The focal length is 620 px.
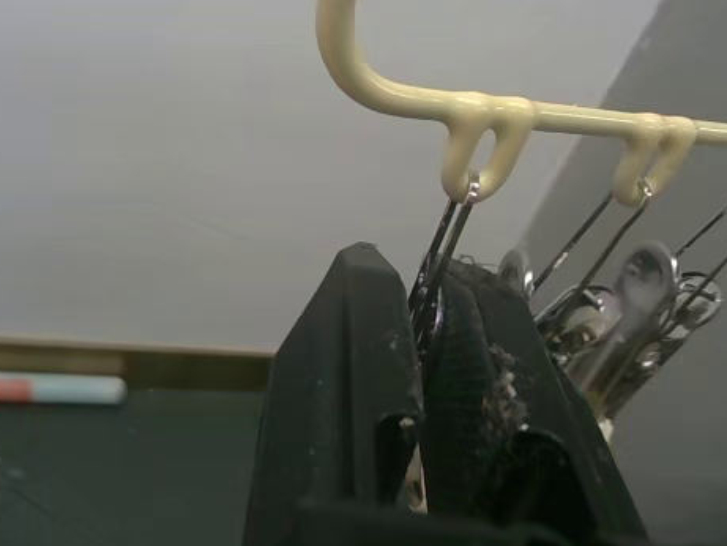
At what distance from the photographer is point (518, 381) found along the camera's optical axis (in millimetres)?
68

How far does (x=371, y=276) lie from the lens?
0.264 feet

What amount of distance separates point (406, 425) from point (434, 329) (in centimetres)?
2.2

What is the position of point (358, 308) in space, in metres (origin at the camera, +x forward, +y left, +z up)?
(0.074, 0.001, -0.004)

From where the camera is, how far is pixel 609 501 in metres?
0.062

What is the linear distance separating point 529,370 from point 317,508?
0.095 feet

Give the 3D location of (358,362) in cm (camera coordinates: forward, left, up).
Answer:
(6.7, 0.0, -0.9)

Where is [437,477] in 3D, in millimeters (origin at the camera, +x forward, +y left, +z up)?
(73, -9, -23)

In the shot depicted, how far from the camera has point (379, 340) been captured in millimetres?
70

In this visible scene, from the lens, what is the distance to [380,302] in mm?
76

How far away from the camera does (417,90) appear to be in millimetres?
100

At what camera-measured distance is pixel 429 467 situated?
7.5cm

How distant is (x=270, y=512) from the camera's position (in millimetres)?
63

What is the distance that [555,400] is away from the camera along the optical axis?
67 millimetres
